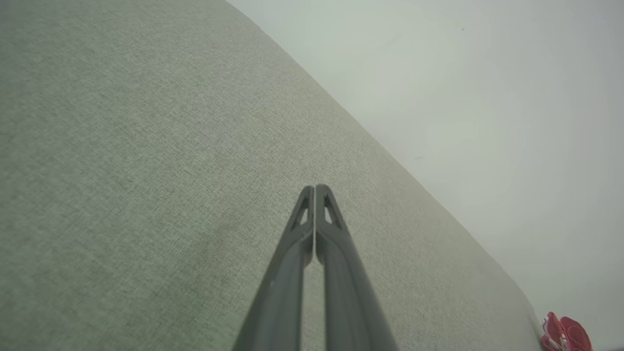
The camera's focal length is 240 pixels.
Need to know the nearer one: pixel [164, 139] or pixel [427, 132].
pixel [164, 139]
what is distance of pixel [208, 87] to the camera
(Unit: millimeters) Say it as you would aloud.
two hundred twenty-three millimetres
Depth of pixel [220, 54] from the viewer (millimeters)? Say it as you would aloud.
two hundred seventy millimetres
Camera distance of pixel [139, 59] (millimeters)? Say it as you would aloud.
one hundred ninety-six millimetres
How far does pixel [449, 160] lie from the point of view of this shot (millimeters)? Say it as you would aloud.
six hundred thirty-two millimetres
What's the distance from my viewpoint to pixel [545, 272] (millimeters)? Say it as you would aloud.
seven hundred fifty-five millimetres
